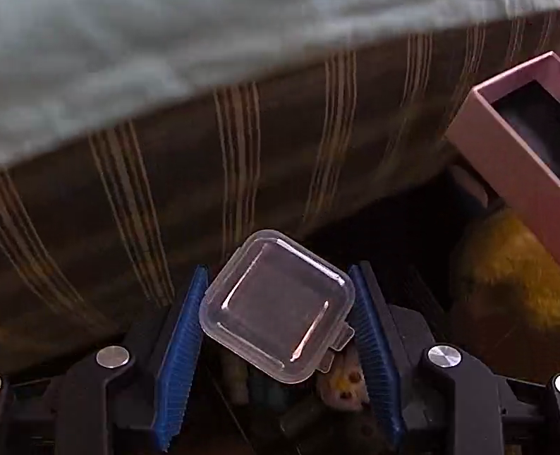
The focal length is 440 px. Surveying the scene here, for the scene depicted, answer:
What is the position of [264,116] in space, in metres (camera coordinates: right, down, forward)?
(-0.005, -0.036, 0.138)

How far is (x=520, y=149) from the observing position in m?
0.119

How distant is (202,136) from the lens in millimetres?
131

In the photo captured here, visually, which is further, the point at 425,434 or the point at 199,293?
the point at 199,293

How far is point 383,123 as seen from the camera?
0.176m

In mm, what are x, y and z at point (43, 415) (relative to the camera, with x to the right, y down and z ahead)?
(-44, 37, 68)

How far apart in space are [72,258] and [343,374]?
37.0cm

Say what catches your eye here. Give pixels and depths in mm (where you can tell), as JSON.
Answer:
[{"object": "dark bin", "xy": [315, 430], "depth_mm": 459}, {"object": "small clear plastic case", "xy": [277, 314]}, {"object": "pink box", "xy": [550, 174], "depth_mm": 114}]

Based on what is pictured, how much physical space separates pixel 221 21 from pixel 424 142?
0.444 feet

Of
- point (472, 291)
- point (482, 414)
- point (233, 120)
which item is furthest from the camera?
point (472, 291)

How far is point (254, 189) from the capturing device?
16.5 centimetres

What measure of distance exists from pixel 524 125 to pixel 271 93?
0.102m

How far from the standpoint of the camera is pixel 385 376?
8.1cm

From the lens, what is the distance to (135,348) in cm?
8.6

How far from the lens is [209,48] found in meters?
0.115

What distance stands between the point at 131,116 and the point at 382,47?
91 mm

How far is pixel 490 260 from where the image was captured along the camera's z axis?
42.3 cm

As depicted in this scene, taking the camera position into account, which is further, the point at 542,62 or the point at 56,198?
the point at 542,62
